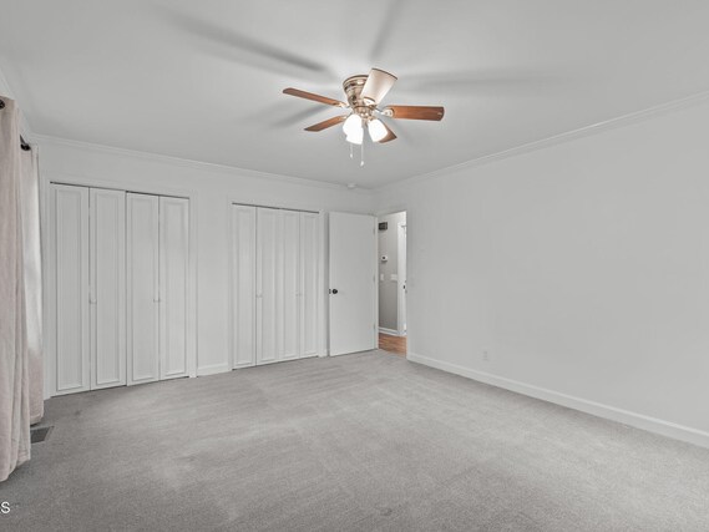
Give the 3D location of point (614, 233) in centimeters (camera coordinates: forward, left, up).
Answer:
(314, -217, 27)

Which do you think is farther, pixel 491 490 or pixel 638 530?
pixel 491 490

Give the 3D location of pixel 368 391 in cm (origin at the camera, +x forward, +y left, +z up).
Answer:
(391, -14, -128)

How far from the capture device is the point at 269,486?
227cm

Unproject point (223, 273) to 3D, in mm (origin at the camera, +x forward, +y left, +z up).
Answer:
(4698, 1569, -89)

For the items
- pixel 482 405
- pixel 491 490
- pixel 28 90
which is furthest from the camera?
pixel 482 405

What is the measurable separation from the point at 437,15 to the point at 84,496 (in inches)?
124

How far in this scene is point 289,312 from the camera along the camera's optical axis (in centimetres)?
523

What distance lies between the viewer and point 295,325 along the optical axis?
5289 millimetres

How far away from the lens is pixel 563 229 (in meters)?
3.50

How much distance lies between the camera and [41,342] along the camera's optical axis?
3177 mm

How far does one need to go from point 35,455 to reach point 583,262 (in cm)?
440

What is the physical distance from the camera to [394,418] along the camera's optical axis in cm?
323

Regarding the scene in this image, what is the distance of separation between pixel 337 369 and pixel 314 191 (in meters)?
2.43

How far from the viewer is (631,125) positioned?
3022 mm

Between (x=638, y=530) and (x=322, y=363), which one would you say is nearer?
(x=638, y=530)

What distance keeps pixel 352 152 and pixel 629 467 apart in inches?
134

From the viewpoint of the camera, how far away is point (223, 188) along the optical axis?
15.4 ft

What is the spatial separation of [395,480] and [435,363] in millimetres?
2644

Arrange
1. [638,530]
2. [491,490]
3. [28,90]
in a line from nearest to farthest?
[638,530] < [491,490] < [28,90]

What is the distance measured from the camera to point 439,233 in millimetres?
4786

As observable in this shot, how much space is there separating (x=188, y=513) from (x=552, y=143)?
3942 mm

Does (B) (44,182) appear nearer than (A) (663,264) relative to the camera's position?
No
